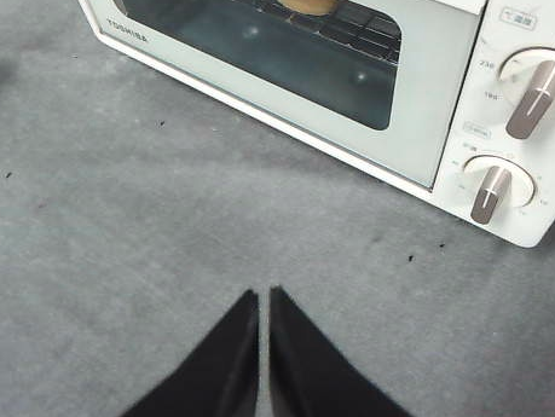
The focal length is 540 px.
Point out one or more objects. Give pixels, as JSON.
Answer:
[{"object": "oven", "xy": [373, 46]}]

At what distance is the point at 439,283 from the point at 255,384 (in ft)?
0.856

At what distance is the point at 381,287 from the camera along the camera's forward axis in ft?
1.159

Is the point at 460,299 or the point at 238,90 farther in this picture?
the point at 238,90

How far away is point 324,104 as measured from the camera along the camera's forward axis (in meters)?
0.348

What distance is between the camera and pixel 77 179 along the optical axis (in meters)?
0.413

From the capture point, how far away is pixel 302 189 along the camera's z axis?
15.49 inches

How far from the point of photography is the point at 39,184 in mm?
414

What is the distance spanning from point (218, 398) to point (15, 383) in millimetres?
313

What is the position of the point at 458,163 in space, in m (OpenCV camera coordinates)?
(0.100, -0.025, 0.303)

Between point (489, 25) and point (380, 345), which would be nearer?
point (489, 25)

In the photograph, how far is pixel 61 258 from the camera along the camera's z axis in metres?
0.380

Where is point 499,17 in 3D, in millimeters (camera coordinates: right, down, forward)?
(89, -76, 217)

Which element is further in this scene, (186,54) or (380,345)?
(186,54)

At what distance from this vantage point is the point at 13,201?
408mm

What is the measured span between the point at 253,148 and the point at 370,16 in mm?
168

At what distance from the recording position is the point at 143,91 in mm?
454

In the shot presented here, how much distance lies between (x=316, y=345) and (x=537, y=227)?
0.823 feet
